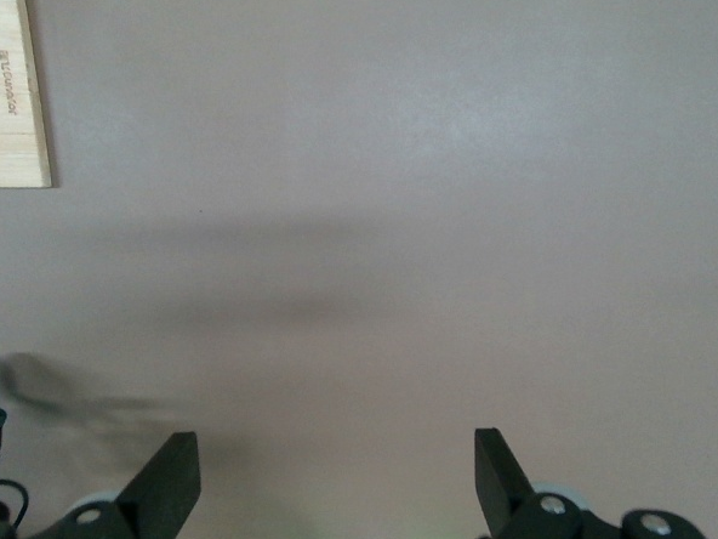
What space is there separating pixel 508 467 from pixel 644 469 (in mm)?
653

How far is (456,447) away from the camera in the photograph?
63.4 cm

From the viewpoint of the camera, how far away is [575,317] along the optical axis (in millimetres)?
587

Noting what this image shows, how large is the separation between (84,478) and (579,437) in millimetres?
693

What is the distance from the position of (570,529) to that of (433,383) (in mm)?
531

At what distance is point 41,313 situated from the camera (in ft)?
2.05

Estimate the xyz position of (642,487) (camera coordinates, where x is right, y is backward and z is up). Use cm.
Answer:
(39.0, -63.3, -30.0)

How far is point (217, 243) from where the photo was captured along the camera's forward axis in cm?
59.1

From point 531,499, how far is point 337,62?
20.64 inches

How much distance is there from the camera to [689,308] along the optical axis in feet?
1.89

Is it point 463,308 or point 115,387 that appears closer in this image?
point 463,308

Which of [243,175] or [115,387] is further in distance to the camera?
[115,387]

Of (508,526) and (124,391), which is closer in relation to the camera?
(508,526)

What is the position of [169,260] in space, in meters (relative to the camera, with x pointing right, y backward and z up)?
(-0.240, -0.599, 0.012)

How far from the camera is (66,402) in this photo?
2.132 ft

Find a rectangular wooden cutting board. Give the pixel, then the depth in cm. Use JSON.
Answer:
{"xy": [10, 92], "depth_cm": 55.3}

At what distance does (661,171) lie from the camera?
543mm

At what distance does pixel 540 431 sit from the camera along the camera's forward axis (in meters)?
0.62
